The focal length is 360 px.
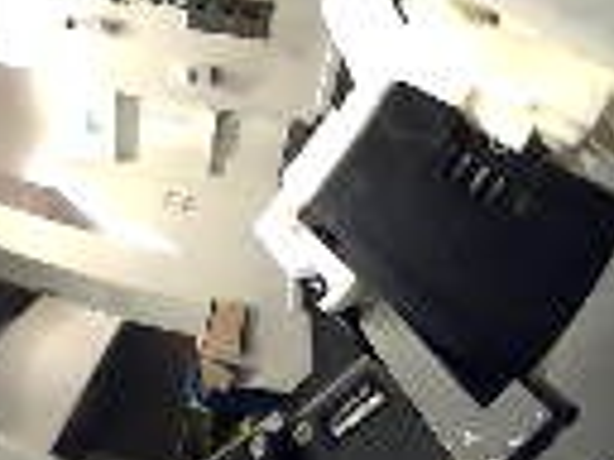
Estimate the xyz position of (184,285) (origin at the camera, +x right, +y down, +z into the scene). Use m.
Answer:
(-0.938, 0.475, 2.909)

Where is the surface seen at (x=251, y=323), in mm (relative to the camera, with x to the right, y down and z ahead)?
(-378, 701, 2799)

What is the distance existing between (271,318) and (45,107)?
9.230 feet

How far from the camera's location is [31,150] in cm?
305.5

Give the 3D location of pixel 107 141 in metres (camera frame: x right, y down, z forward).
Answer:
(-1.881, -0.766, 3.088)

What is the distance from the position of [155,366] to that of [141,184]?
2068mm

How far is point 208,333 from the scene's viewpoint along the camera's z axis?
254.4 centimetres

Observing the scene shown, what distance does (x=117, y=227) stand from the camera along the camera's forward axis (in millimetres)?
3223

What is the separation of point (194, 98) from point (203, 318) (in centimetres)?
185.8

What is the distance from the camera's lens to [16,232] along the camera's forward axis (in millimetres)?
2636

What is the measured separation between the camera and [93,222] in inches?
130.12

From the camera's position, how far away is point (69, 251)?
2.748 meters

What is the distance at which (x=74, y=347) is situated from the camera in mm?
3733

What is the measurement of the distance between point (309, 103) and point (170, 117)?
1.319 meters

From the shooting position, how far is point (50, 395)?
3257mm

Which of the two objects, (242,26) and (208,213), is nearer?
(242,26)

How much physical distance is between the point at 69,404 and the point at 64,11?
12.738 feet

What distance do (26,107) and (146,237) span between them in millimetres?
1796

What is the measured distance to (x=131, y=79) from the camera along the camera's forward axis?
2670 millimetres
